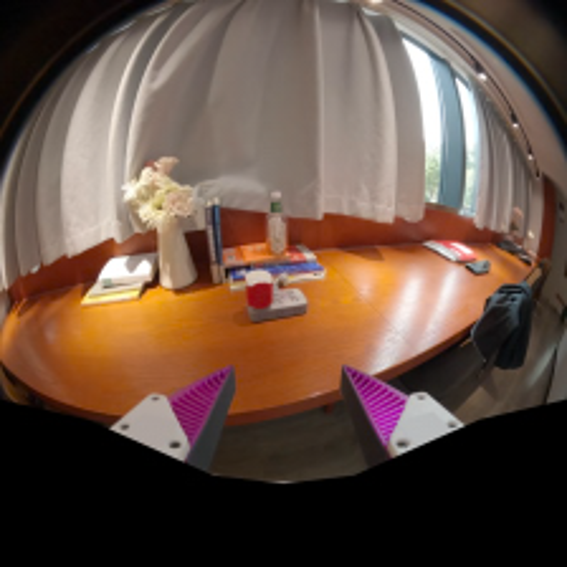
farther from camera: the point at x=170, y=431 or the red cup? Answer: the red cup
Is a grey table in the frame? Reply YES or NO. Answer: NO
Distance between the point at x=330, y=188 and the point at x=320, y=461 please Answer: 1.172 metres
